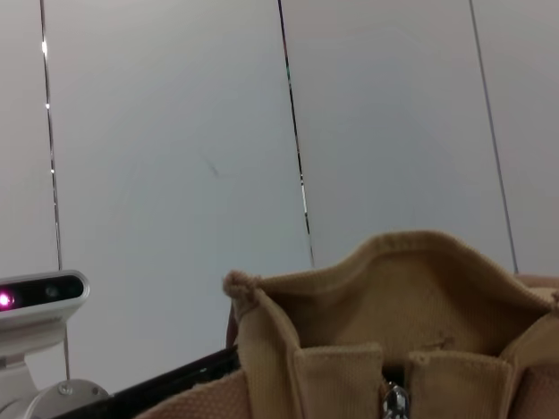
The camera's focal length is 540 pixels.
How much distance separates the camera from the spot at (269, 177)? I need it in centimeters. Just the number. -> 91
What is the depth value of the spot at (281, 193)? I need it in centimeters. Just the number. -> 91
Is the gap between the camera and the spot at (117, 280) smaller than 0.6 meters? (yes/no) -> No
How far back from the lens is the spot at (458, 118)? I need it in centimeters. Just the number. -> 68
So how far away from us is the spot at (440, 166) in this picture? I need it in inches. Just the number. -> 28
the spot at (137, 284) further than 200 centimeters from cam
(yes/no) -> No
